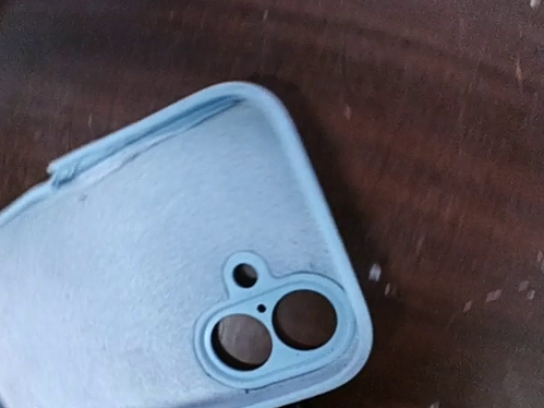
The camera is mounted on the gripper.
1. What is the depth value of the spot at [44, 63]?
10.2 cm.
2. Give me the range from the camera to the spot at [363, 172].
8.7 cm.
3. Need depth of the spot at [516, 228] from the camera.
8.0 cm.
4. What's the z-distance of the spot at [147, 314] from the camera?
9.4 cm.
